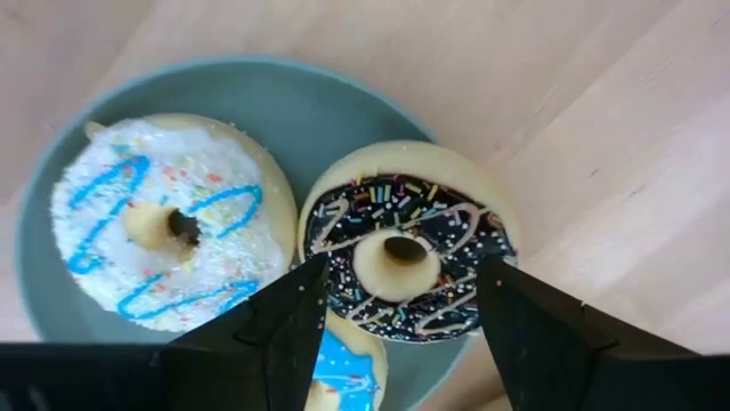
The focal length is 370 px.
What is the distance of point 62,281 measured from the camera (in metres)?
0.15

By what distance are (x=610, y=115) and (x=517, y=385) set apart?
0.436 feet

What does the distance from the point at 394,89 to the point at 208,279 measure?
10.0 cm

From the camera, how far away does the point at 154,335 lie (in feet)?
0.57

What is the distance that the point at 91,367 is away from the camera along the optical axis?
0.04m

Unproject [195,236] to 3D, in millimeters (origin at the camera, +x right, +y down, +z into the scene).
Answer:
(-63, 10, 133)

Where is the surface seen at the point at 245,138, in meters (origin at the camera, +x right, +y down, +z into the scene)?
(-0.043, -0.025, 0.128)

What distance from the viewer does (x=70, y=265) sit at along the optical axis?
123mm

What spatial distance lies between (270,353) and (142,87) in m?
0.11

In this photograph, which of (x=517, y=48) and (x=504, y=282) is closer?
(x=504, y=282)

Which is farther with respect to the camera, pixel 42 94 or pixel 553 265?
pixel 553 265

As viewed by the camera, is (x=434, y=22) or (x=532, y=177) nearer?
(x=434, y=22)

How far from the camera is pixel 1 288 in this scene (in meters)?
0.16

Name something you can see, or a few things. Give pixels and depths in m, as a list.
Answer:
- chocolate donut (402, 257): 0.130 m
- white donut (171, 223): 0.133 m

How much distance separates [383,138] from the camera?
0.15 metres

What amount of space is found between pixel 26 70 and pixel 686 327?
335mm

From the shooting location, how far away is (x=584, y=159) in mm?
165

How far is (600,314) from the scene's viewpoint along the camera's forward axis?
0.233 feet
